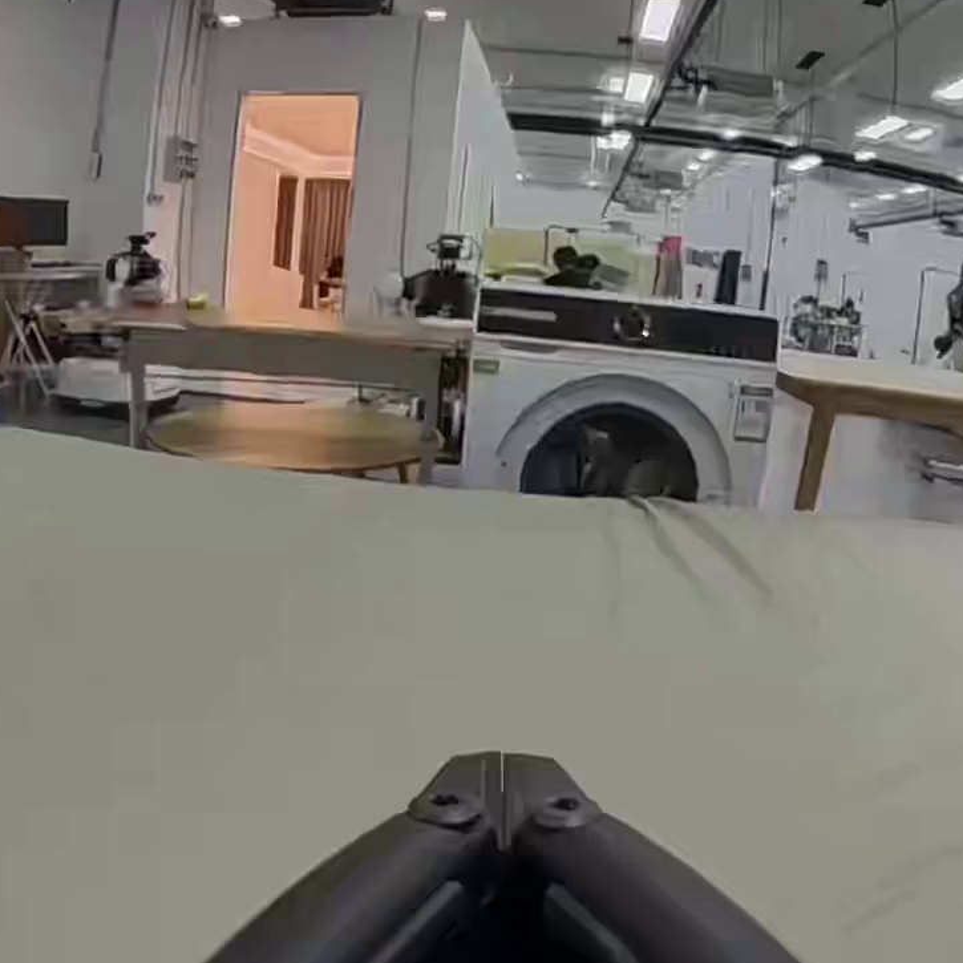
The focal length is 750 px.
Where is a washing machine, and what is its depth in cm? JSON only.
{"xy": [594, 391], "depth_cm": 138.8}
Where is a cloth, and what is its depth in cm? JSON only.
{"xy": [0, 717], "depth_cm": 38.5}
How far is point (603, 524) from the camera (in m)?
0.905
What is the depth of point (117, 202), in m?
5.507
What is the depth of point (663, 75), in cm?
768.0
